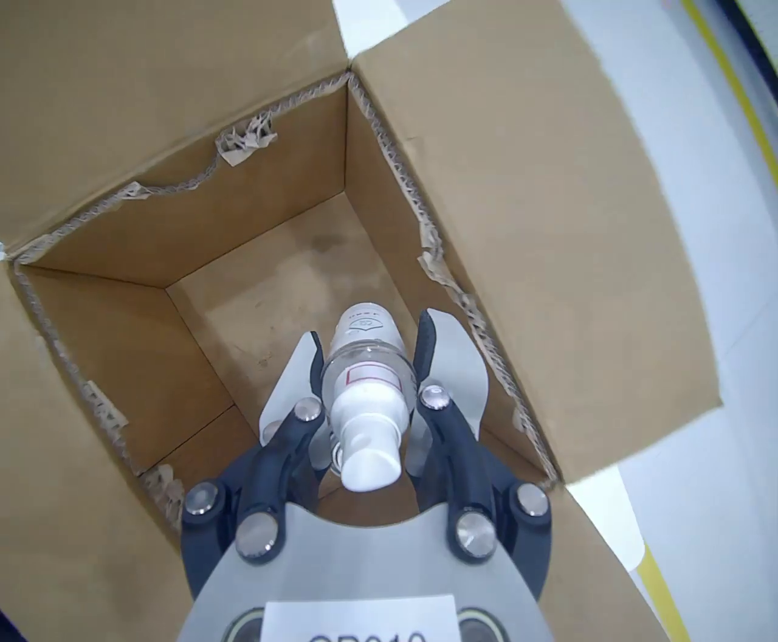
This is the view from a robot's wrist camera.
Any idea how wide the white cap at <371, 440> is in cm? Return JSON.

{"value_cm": 1.4}

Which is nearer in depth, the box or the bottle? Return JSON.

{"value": "bottle"}

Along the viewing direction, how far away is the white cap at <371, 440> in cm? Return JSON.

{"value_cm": 7.6}

